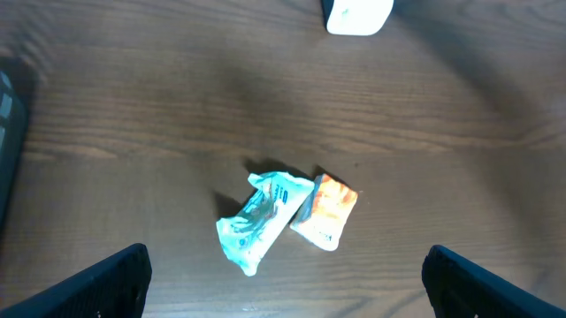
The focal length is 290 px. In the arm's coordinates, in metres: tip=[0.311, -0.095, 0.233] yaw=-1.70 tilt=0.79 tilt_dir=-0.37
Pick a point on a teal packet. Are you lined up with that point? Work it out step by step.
Teal packet: at (248, 230)
Spot straight below the gripper: (236, 252)
Error right in the picture: about 0.012 m
Error up in the picture: about 0.021 m
Picture right, in the arm's axes = (cos(yaw), sin(yaw)) = (cos(-1.70), sin(-1.70)) = (-0.129, -0.992)
Picture up, in the arm's axes = (-sin(yaw), cos(yaw)) = (0.992, -0.129)
Move = error right * picture right + error up * picture up = 0.012 * (-0.129, -0.992) + 0.021 * (0.992, -0.129) = (0.019, -0.015) m
Goal = tip + move = (0.311, -0.095) + (0.019, -0.015) = (0.330, -0.110) m
Distance to move = sqrt(0.019^2 + (-0.015)^2) = 0.024 m
Lined up (within 0.02 m)? 0.024 >= 0.02, so no
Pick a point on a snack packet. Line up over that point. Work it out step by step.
Snack packet: at (319, 222)
Spot straight below the gripper: (236, 252)
Error right in the picture: about 0.090 m
Error up in the picture: about 0.032 m
Picture right, in the arm's axes = (cos(yaw), sin(yaw)) = (cos(-1.70), sin(-1.70)) = (-0.129, -0.992)
Picture up, in the arm's axes = (-sin(yaw), cos(yaw)) = (0.992, -0.129)
Move = error right * picture right + error up * picture up = 0.090 * (-0.129, -0.992) + 0.032 * (0.992, -0.129) = (0.020, -0.093) m
Goal = tip + move = (0.311, -0.095) + (0.020, -0.093) = (0.331, -0.188) m
Distance to move = sqrt(0.020^2 + (-0.093)^2) = 0.095 m
Lined up before moving (within 0.02 m)? 0.095 >= 0.02, so no
